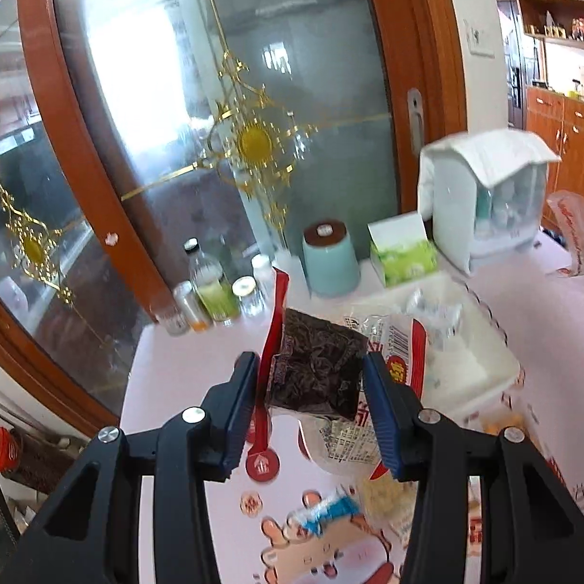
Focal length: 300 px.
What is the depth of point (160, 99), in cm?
41.3
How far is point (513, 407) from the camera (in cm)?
35.4
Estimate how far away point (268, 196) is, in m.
0.587
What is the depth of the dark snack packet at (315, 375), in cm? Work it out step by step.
True span ≈ 3.5 cm
Endpoints: (309, 413), (326, 320)
Span in pixels = √((326 − 309)² + (413 − 320)²) = 95 px
Distance = focal length × true span / span in pixels = 300 × 3.5 / 95 = 11.1 cm
